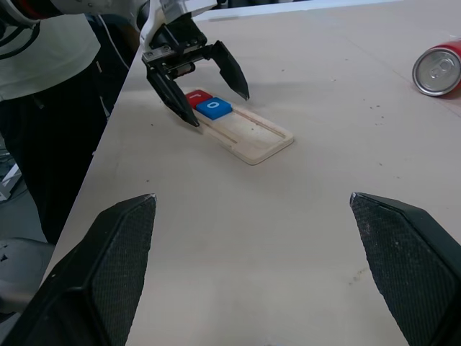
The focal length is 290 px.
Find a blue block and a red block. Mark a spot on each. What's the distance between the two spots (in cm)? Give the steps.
Blue block: pixel (215, 107), depth ≈ 32.2 cm
Red block: pixel (197, 96), depth ≈ 34.8 cm
Gap in the image plane ≈ 2.9 cm
Depth gap = 34.8 − 32.2 = 2.6 cm
Distance = √(gap in the image plane² + depth gap²) = √(2.9² + 2.6²) = 3.9 cm
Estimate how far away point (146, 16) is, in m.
0.308
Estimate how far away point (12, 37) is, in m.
0.378
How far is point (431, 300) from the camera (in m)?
0.064
